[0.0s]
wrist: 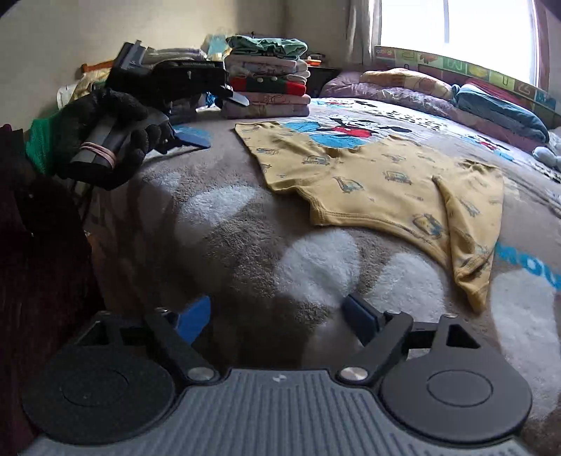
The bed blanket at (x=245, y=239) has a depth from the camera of 20.1 centimeters.
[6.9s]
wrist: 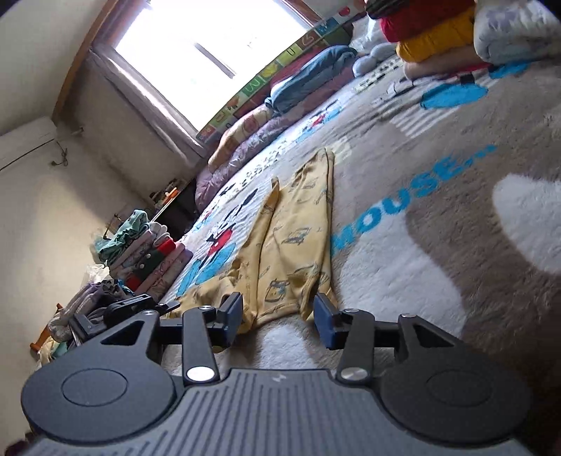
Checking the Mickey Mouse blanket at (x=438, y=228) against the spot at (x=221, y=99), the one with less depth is the Mickey Mouse blanket at (x=438, y=228).
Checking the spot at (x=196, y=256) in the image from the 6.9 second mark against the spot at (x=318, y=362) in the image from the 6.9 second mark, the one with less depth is the spot at (x=318, y=362) in the image from the 6.9 second mark.
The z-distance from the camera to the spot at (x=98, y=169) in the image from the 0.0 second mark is 19.2 centimeters.
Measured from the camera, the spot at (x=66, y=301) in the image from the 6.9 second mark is 138.3 centimeters away.
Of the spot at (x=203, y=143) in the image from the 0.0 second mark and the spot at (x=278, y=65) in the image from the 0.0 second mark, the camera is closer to the spot at (x=203, y=143) in the image from the 0.0 second mark.
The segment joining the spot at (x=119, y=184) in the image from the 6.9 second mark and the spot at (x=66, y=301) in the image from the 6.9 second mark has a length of 133.5 centimeters.
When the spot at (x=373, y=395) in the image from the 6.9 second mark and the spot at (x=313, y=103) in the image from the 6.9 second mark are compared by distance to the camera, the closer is the spot at (x=373, y=395) in the image from the 6.9 second mark.
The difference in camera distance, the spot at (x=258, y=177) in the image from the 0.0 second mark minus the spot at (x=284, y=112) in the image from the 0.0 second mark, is -33.7 centimeters.
